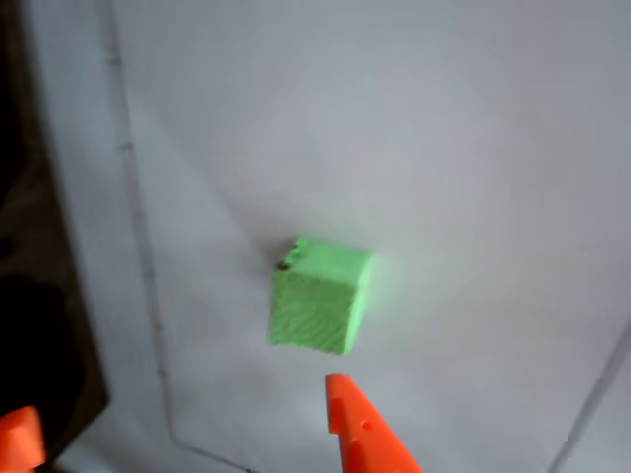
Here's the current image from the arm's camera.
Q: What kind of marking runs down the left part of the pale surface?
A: A thin dark line
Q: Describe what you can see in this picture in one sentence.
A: A small light green block sits on a pale surface marked with dark lines, with orange gripper fingertips at the bottom of the view and a dark area along the left edge.
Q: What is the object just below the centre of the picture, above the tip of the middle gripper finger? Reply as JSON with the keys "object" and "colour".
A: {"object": "block", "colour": "light green"}
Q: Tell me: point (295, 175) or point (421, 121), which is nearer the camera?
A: point (421, 121)
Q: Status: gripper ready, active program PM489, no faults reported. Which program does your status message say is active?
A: PM489
